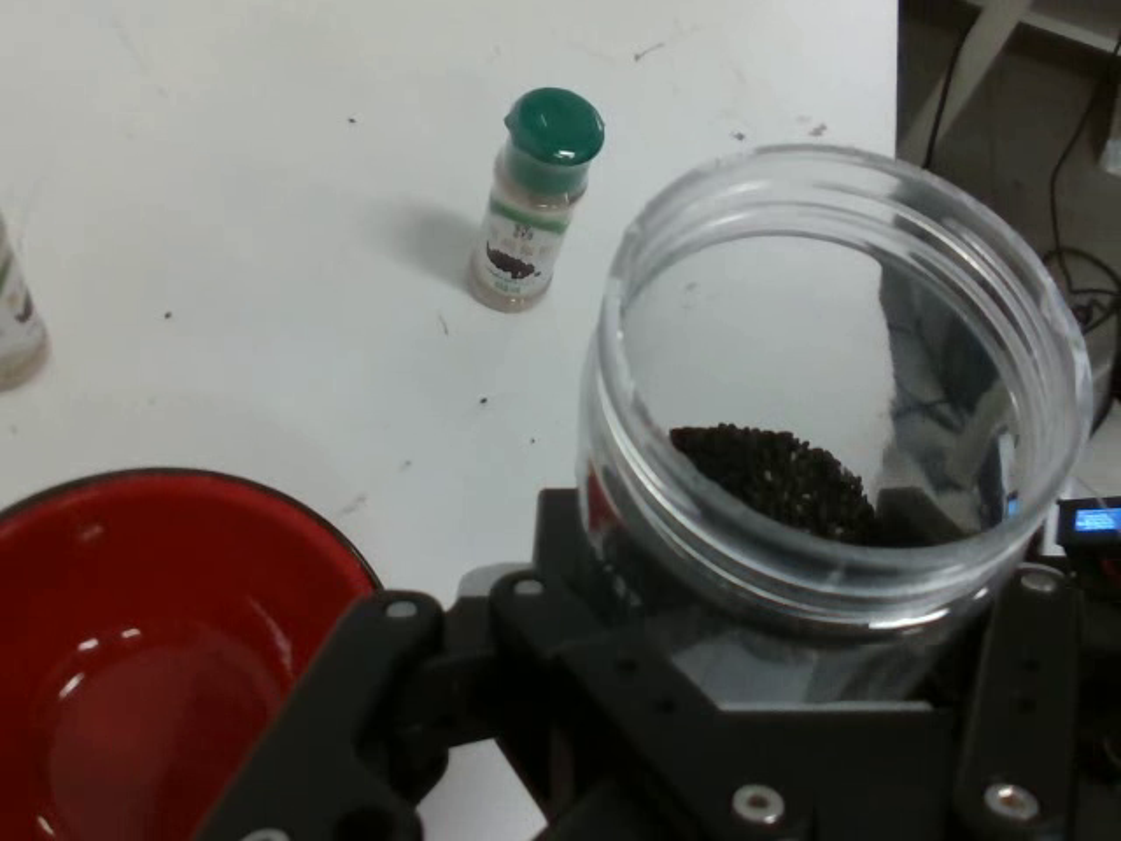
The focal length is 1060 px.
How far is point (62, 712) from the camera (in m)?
0.35
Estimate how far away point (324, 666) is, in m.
0.13
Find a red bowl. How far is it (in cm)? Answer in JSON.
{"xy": [172, 596], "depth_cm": 36.8}
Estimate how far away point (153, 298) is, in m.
0.45
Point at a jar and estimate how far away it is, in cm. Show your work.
Pixel: (554, 141)
Endpoints: (494, 185), (571, 214)
Apparent size = sqrt((571 - 494)^2 + (214 - 185)^2) = 82 px
Physical size: about 3.3 cm
Distance = focal length * physical size / apparent size = 1060 * 3.3 / 82 = 42.7 cm
